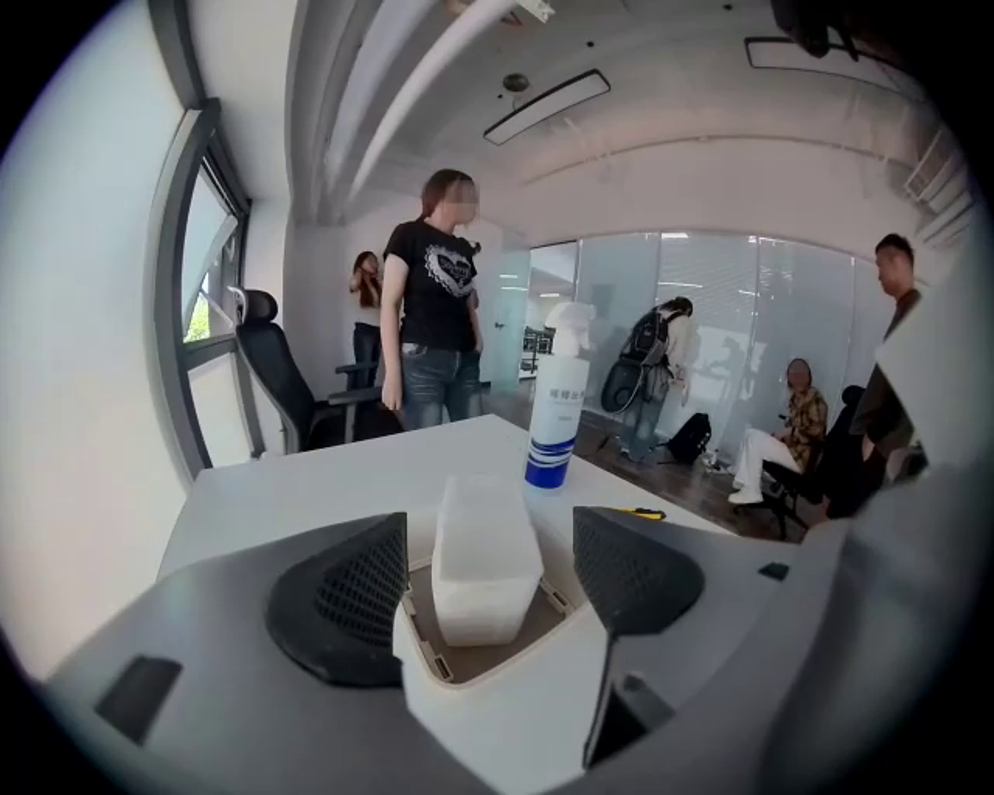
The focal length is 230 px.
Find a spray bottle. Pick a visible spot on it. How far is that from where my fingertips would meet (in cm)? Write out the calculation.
Where the fingertips would meet: at (508, 504), depth: about 11.0 cm
Spray bottle: at (561, 390), depth: about 25.8 cm
Forward = object depth - fingertip depth = 25.8 - 11.0 = 14.8 cm
Right of the fingertips: about 7.0 cm
Down from the fingertips: about -6.0 cm
Straight-line distance = sqrt(forward^2 + right^2 + down^2) = sqrt(14.8^2 + 7.0^2 + (-6.0)^2) = 17.4 cm
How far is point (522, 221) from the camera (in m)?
3.215
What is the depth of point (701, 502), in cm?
121.1
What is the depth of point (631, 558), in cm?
5.4
